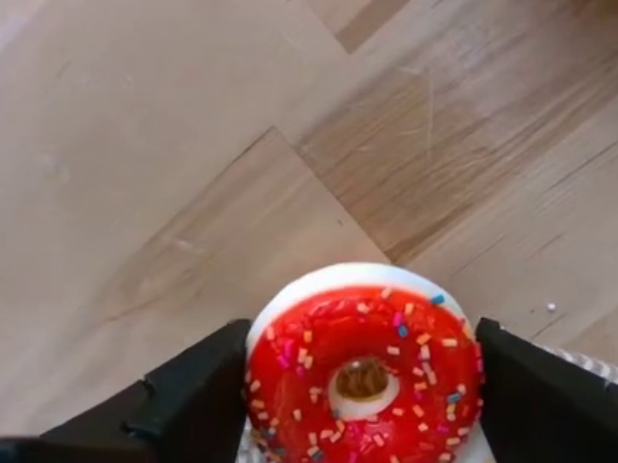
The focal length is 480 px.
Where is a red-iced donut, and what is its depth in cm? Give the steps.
Pixel: (365, 375)
Edge pixels: (246, 376), (482, 376)
Span in the image = 482 - 246 = 236 px
Actual span: about 4.5 cm
Distance = focal length * actual span / span in the image = 480 * 4.5 / 236 = 9.2 cm
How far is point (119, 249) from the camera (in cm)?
10.6
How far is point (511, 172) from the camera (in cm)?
10.6
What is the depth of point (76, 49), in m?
0.095
